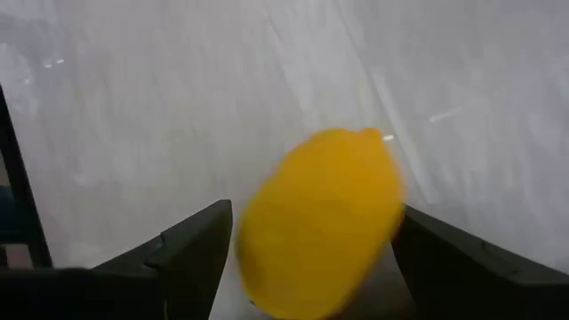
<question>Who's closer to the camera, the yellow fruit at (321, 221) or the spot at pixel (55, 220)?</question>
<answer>yellow fruit at (321, 221)</answer>
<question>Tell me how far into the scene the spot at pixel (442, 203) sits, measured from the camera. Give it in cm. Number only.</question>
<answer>11.4</answer>
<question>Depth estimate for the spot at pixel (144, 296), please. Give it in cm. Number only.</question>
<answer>5.0</answer>
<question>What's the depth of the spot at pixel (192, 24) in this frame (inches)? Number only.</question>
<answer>5.3</answer>
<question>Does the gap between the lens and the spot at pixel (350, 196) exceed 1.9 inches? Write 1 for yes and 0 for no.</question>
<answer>1</answer>
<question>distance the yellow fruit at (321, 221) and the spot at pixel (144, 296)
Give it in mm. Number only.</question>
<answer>53</answer>
